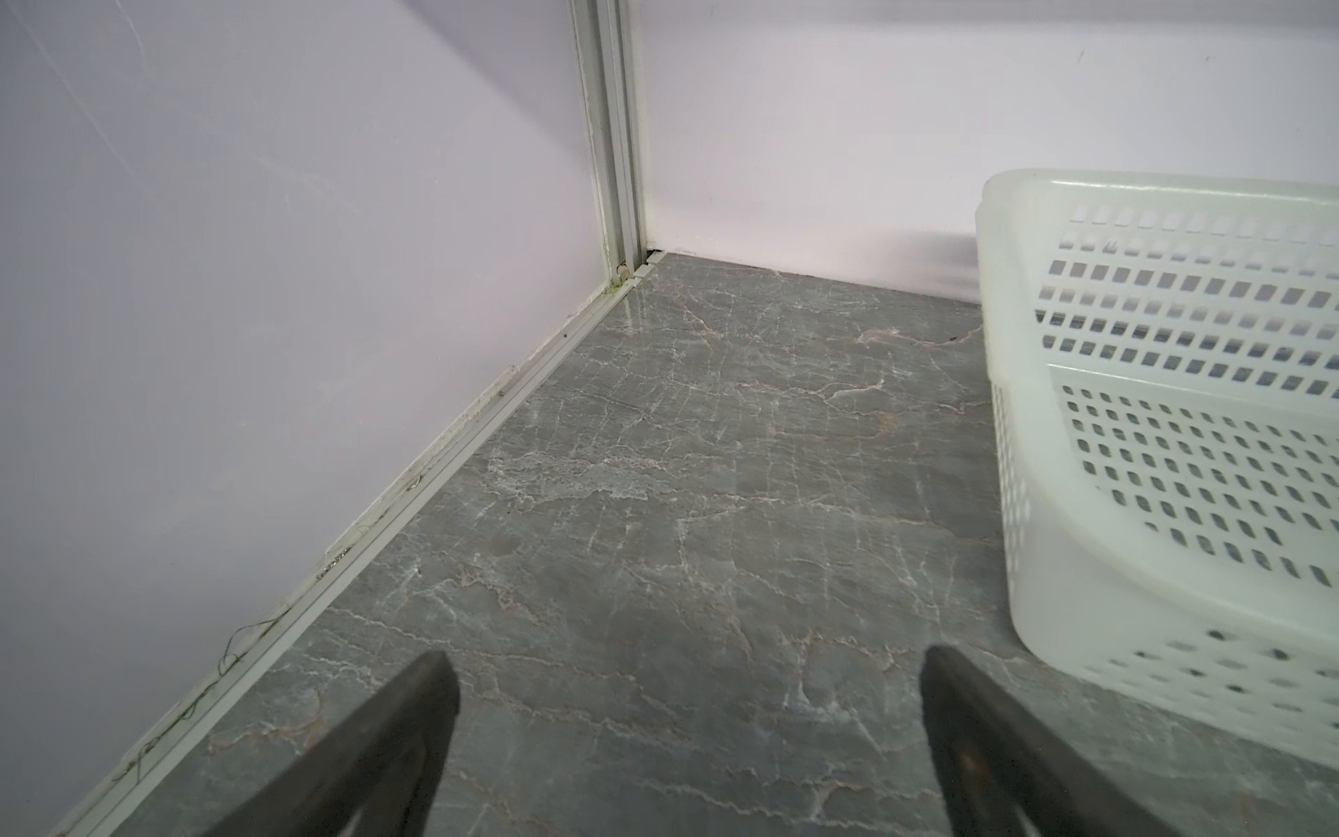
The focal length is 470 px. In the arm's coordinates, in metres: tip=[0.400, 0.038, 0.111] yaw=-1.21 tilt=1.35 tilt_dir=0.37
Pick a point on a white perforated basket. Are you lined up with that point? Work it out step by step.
White perforated basket: pixel (1160, 289)
Where the gripper would land, going straight down: (683, 819)
Error right in the picture ≈ 0.273 m
Error up in the picture ≈ 0.200 m
Picture right, in the arm's axes = (cos(yaw), sin(yaw)) = (cos(-1.21), sin(-1.21)) = (0.353, -0.936)
Picture up, in the arm's axes = (-sin(yaw), cos(yaw)) = (0.936, 0.353)
Move = error right * picture right + error up * picture up = 0.273 * (0.353, -0.936) + 0.200 * (0.936, 0.353) = (0.284, -0.185) m
Target = tip + move = (0.400, 0.038) + (0.284, -0.185) = (0.684, -0.147) m
Distance to move = sqrt(0.284^2 + (-0.185)^2) = 0.339 m
Lined up (within 0.02 m)? 0.339 >= 0.02, so no
